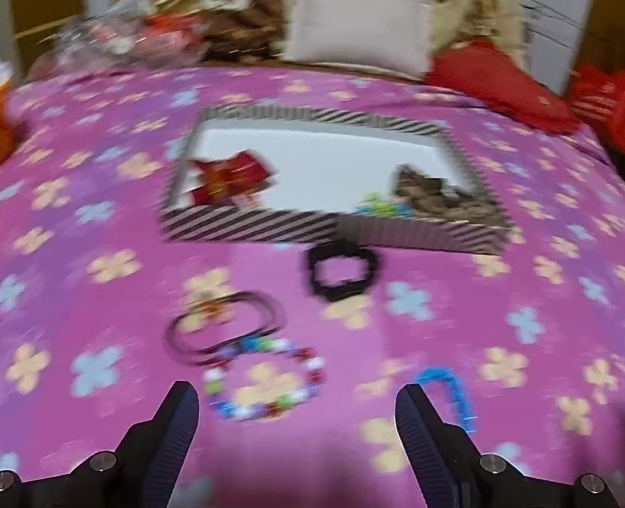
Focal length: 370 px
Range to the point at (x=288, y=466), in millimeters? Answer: 188 mm
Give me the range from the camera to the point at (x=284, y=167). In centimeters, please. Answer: 41.4 cm
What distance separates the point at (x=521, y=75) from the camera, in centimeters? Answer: 78.4 cm
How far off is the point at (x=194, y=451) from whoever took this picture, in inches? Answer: 7.4 in
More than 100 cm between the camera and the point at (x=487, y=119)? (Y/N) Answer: N
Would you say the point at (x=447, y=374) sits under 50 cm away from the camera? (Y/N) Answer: Y
